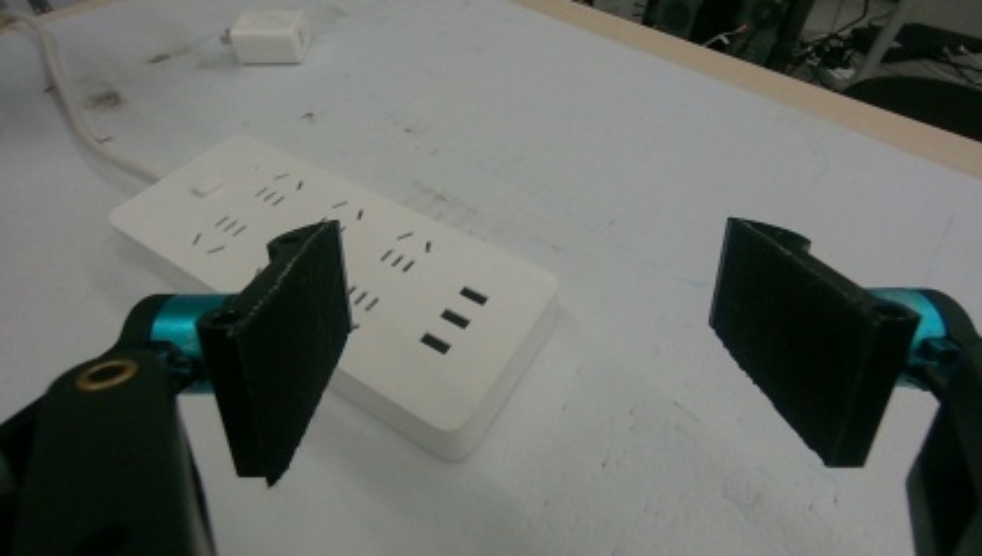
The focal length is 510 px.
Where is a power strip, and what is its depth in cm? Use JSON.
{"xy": [452, 300], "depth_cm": 21.4}
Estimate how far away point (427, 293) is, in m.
0.22
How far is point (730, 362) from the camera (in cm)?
22.8
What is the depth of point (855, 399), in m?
0.08
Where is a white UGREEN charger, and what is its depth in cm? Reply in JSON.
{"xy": [272, 31], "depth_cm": 38.8}
